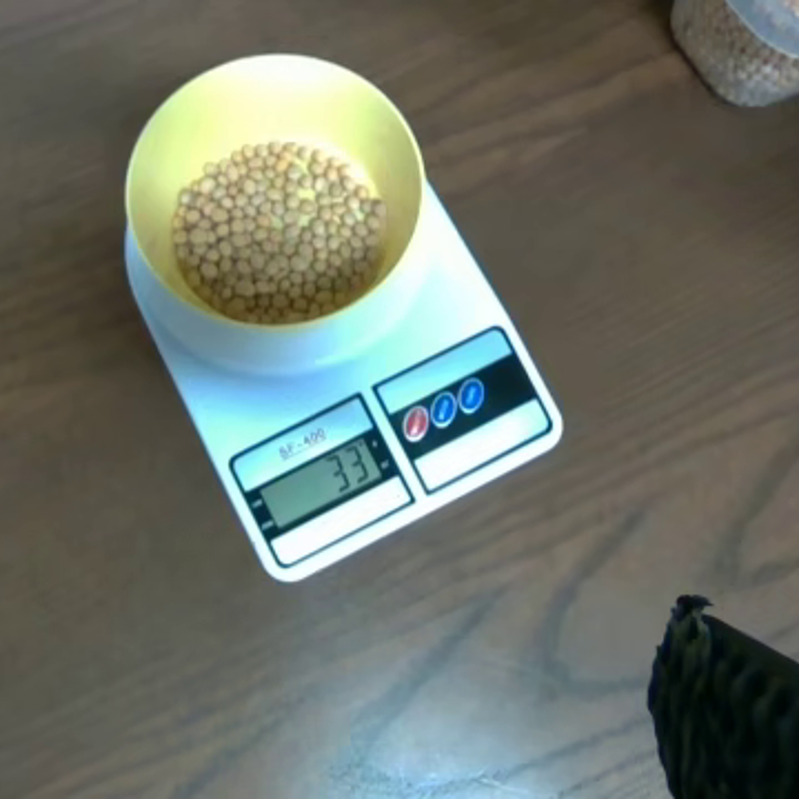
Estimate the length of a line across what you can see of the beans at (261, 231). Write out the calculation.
True span ≈ 9.4 cm
Edge pixels: (169, 231), (382, 231)
Span in the image = 382 - 169 = 213 px
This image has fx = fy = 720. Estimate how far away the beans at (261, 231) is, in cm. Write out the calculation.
Distance = focal length * true span / span in the image = 720 * 9.4 / 213 = 31.8 cm
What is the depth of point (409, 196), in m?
0.296
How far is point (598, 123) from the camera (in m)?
0.385
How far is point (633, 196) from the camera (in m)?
0.375
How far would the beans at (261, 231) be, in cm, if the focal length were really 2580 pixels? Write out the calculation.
Distance = focal length * true span / span in the image = 2580 * 9.4 / 213 = 113.9 cm
